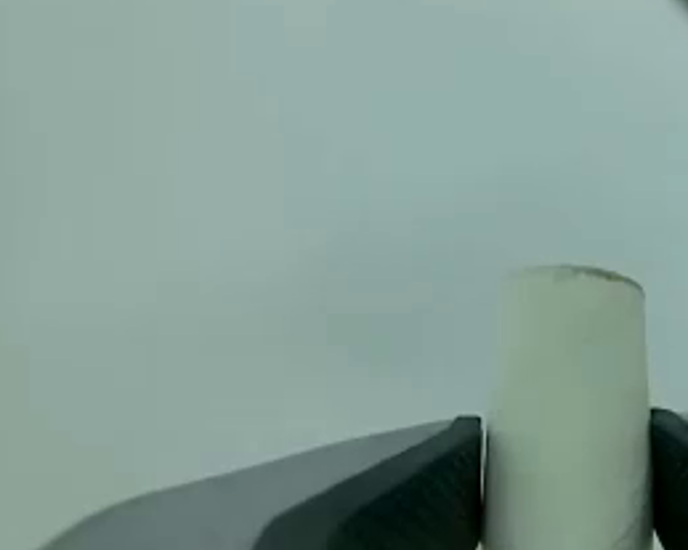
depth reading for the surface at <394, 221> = 11 inches
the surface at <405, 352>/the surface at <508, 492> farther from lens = The surface at <405, 352>
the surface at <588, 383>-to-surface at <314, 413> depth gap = 5 inches
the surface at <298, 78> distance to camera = 12 inches
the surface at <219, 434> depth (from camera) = 8 inches
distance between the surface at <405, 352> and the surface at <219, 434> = 4 inches
